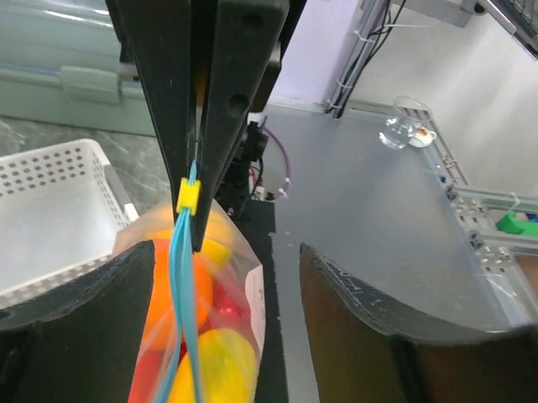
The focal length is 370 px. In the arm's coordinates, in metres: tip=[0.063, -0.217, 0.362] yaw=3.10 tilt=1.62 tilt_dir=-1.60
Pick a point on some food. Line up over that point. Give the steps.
Food: pixel (228, 359)
Going straight down, the gripper lands at: (202, 343)
Offset right in the image ≈ 0.016 m
Offset up in the image ≈ -0.006 m
Image right, in the arm's axes = (cos(yaw), sin(yaw)) = (cos(3.10), sin(3.10)) = (-0.999, 0.042)
Image up, in the arm's axes = (-sin(yaw), cos(yaw)) = (-0.042, -0.999)
Move = offset right × image right + offset up × image up = 0.016 × (-0.999, 0.042) + (-0.006) × (-0.042, -0.999) = (-0.016, 0.007) m
Goal = tip + move = (0.063, -0.217) + (-0.016, 0.007) = (0.047, -0.210) m
Length of the move = √((-0.016)² + 0.007²) = 0.017 m
Lined up before the move (within 0.02 m)? 0.017 < 0.02, so yes
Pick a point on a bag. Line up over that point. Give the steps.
Bag: pixel (225, 264)
Going straight down, the gripper lands at: (202, 343)
Offset right in the image ≈ 0.012 m
Offset up in the image ≈ 0.058 m
Image right, in the arm's axes = (cos(yaw), sin(yaw)) = (cos(3.10), sin(3.10)) = (-0.999, 0.042)
Image up, in the arm's axes = (-sin(yaw), cos(yaw)) = (-0.042, -0.999)
Move = offset right × image right + offset up × image up = 0.012 × (-0.999, 0.042) + 0.058 × (-0.042, -0.999) = (-0.014, -0.057) m
Goal = tip + move = (0.063, -0.217) + (-0.014, -0.057) = (0.049, -0.274) m
Length of the move = √((-0.014)² + (-0.057)²) = 0.059 m
Lined up before the move (within 0.02 m)? 0.059 ≥ 0.02, so no
